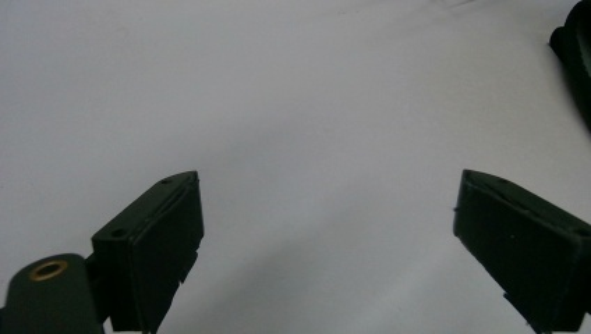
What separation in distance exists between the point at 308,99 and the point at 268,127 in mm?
40

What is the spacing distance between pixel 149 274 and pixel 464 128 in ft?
0.702

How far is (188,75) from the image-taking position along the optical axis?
22.4 cm

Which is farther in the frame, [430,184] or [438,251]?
[430,184]

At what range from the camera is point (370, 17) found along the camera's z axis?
0.987 feet

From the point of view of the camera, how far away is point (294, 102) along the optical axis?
0.215 metres

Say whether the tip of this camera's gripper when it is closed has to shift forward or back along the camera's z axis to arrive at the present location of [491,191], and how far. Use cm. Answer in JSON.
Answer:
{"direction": "back", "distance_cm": 3.4}

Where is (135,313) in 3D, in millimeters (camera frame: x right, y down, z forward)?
(-34, 31, 63)

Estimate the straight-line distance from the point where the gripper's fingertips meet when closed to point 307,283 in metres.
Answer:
0.053

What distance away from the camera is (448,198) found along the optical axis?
17.3cm

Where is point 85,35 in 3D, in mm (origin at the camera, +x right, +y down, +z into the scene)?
(-173, -108, 246)

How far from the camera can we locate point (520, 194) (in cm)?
7.5

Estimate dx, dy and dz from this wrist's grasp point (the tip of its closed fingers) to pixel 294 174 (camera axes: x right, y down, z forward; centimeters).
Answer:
(-1.0, -0.3, 6.3)

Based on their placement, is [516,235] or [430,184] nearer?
[516,235]

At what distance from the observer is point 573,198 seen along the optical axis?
0.588 ft

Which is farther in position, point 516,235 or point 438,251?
point 438,251

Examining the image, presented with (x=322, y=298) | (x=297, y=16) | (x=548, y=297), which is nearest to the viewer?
(x=548, y=297)

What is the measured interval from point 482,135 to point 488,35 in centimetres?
15.2

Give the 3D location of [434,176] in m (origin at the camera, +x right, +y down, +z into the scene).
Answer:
(0.084, 0.005, 0.182)

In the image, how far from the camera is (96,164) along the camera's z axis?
0.560ft

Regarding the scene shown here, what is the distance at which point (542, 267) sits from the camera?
6.5 cm

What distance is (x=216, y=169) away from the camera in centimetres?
17.5

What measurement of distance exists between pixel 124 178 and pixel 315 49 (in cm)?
18.0

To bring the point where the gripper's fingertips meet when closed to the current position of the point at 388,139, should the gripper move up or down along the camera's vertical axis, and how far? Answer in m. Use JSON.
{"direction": "up", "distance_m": 0.025}

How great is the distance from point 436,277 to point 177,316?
0.119 metres

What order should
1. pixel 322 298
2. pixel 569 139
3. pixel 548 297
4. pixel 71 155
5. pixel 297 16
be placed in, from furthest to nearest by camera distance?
pixel 297 16 > pixel 569 139 > pixel 71 155 > pixel 322 298 > pixel 548 297

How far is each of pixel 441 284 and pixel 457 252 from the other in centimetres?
2.1
